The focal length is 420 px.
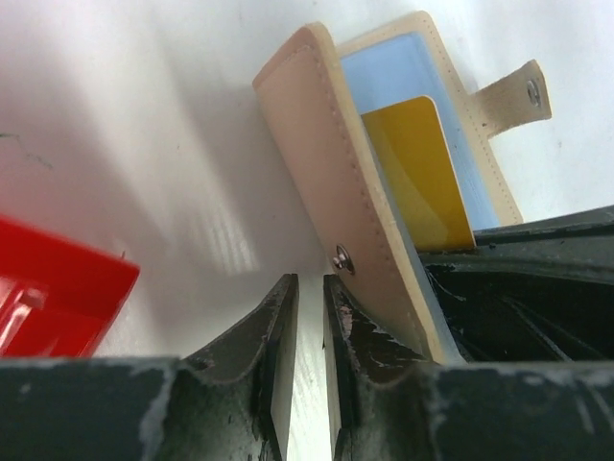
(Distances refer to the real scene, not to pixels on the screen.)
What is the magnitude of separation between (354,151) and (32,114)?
101 mm

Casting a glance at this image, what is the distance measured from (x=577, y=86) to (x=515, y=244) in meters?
0.15

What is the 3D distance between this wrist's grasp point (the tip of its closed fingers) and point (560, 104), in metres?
0.16

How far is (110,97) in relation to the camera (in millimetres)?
129

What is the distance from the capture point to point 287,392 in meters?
0.11

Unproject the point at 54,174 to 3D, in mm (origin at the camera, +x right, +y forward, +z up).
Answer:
(-75, 124, 17)

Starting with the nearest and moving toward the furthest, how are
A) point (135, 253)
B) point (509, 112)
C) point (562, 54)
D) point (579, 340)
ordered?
point (579, 340) < point (135, 253) < point (509, 112) < point (562, 54)

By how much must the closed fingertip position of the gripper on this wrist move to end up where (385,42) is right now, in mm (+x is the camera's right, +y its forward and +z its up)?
(30, 10, 92)

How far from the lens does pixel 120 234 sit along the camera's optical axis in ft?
0.43

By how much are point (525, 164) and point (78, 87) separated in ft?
0.60

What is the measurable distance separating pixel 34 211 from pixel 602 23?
0.877 feet

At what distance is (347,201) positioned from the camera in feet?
0.30

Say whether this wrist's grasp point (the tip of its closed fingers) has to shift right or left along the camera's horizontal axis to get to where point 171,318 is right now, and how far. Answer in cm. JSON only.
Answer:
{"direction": "left", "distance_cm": 4.5}

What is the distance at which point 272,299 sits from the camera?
0.376 feet

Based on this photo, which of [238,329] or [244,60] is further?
[244,60]

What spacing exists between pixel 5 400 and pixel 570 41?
0.25 m

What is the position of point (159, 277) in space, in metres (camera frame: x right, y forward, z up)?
(-0.048, 0.135, -0.015)

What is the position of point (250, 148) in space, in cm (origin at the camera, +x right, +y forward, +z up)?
(-2.0, 14.5, 2.9)

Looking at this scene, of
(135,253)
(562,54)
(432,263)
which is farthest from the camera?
(562,54)

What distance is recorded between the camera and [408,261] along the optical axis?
0.09 m

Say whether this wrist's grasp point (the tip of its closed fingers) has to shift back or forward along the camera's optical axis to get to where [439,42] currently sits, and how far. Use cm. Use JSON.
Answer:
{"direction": "forward", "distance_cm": 2.3}

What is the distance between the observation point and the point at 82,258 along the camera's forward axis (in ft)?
0.37

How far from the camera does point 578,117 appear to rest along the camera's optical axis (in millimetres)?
204

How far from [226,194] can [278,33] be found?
2.40 inches

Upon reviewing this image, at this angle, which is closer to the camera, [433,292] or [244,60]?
[433,292]

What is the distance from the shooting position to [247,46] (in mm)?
144

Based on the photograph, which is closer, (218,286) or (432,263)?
(432,263)
